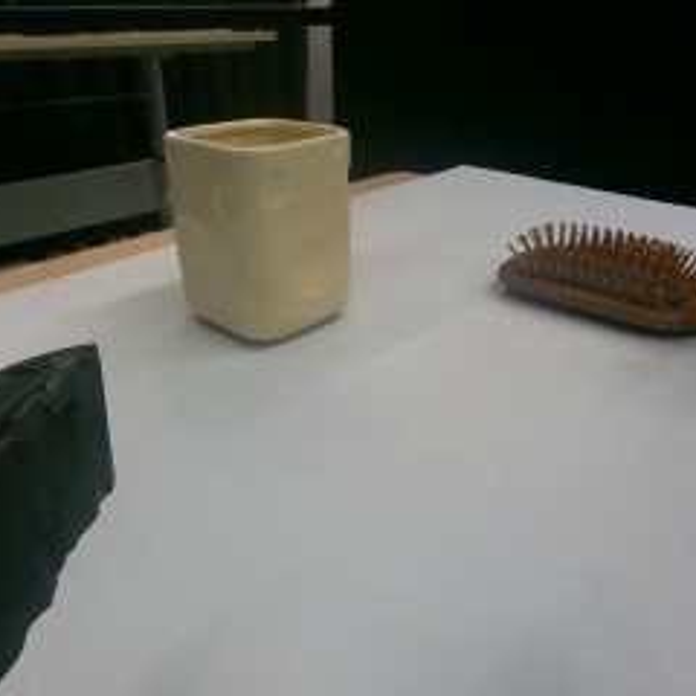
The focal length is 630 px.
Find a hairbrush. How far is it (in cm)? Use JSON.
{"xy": [613, 274], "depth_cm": 37.6}
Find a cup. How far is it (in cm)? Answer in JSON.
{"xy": [259, 195], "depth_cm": 31.2}
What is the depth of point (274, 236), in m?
0.326
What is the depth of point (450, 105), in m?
1.259
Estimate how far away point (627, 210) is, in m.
0.606
